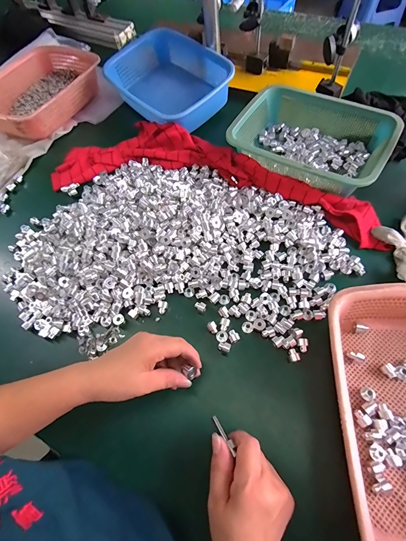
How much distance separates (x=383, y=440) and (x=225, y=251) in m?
0.320

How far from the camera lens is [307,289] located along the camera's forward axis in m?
0.425

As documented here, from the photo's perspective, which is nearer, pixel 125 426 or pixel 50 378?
pixel 50 378

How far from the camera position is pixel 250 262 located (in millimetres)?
455

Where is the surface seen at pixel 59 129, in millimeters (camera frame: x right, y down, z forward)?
(-339, -332, 653)

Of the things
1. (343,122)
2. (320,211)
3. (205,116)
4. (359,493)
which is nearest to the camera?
(359,493)

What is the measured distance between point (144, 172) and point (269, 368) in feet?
1.447

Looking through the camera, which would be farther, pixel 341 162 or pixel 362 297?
pixel 341 162

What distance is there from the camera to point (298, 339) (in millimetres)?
391

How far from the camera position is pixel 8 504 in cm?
20.3

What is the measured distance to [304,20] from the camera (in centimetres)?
80.8

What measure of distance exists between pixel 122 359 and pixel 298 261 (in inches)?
12.04

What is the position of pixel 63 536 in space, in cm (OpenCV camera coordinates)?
(-10.1, 19.4, 20.2)

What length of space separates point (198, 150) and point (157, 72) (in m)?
0.321

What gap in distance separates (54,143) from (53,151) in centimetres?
1.8

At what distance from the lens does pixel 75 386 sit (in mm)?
311

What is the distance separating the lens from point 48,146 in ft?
2.103

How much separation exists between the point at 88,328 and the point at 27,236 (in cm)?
22.6

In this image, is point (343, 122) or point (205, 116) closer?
point (343, 122)

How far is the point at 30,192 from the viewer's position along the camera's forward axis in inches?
23.54

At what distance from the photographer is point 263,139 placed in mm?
584

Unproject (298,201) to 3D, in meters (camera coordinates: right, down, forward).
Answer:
(0.170, -0.122, 0.494)

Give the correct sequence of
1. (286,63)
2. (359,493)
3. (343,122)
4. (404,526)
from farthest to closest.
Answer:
(286,63) → (343,122) → (404,526) → (359,493)
